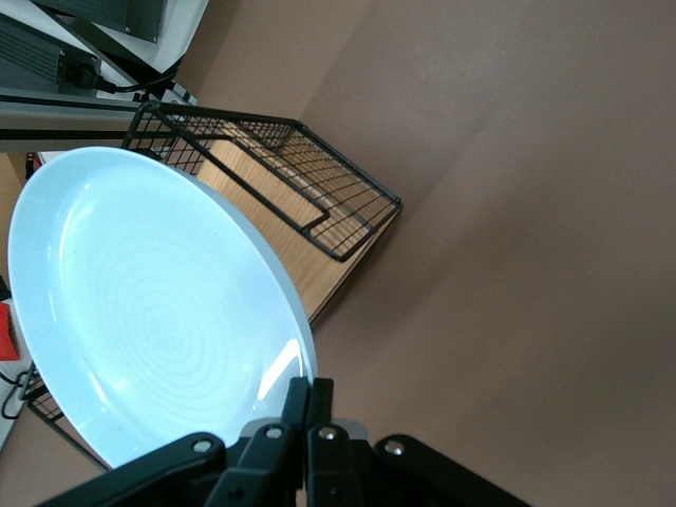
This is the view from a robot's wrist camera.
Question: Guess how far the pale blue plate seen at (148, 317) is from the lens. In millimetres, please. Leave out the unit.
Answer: 204

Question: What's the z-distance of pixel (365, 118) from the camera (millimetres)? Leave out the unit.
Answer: 456

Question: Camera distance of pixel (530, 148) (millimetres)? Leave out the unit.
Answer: 418

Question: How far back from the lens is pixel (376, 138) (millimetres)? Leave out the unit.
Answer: 459

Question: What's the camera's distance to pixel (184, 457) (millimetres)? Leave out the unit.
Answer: 105

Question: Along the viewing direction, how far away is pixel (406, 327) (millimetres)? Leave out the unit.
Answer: 510

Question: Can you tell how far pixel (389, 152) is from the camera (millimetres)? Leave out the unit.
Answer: 459

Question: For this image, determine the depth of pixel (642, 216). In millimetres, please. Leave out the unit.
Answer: 405

